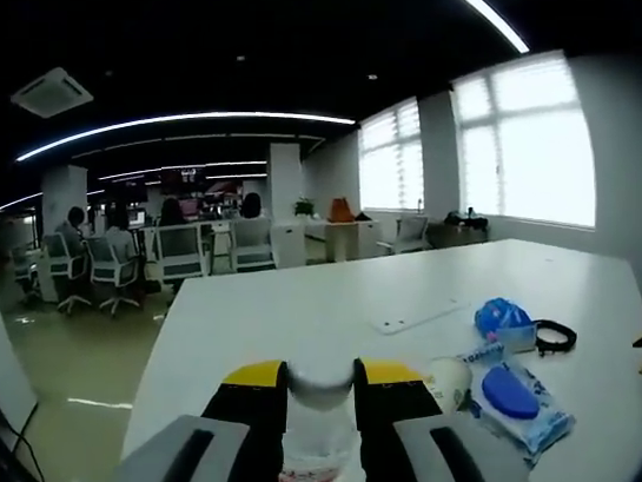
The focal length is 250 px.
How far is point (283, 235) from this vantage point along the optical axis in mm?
3287

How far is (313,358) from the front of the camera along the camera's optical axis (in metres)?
0.11

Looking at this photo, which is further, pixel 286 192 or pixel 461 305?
pixel 286 192

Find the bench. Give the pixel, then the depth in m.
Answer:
(308, 310), 0.607 m

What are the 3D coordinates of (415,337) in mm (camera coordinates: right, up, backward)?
(184, -189, -439)

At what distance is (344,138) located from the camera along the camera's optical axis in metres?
5.58

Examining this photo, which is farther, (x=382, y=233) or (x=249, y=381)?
(x=382, y=233)

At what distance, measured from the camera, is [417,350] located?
0.39m

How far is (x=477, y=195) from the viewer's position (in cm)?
254.9

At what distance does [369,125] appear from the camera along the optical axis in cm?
471.9

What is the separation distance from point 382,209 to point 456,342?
14.213 feet

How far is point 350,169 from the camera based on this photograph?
17.918 ft

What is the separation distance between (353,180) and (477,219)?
11.336 ft

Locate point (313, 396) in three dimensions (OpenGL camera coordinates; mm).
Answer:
(-3, -69, -96)

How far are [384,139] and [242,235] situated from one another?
3.22 metres

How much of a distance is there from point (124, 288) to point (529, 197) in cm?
468.0

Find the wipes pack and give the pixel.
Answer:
[517, 402]

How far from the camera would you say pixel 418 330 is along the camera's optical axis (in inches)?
18.23

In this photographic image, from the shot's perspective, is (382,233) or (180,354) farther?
(382,233)
